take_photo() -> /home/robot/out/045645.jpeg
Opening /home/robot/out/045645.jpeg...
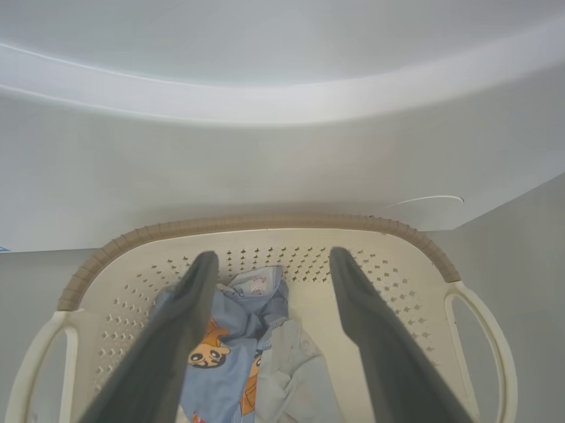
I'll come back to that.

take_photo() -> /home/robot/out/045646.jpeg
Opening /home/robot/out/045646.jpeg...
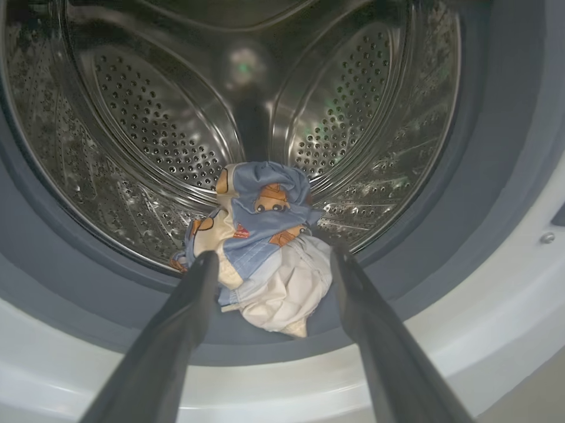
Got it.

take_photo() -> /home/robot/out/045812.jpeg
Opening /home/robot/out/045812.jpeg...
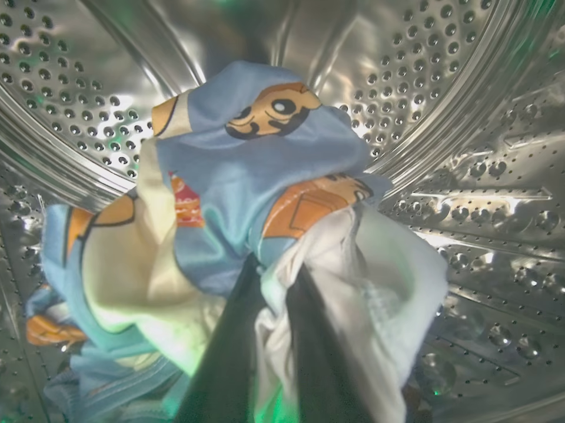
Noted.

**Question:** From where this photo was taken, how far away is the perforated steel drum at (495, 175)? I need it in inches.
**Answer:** 9.6

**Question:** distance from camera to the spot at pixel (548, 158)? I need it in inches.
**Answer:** 8.2

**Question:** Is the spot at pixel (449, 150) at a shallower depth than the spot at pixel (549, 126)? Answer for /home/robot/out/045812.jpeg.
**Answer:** no

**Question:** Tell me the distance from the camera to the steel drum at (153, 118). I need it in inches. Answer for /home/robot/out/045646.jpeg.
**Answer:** 18.7

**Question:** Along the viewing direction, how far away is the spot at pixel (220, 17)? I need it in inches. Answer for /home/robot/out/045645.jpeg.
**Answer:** 4.8

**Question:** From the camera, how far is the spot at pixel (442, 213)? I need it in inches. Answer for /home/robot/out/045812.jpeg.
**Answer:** 10.7

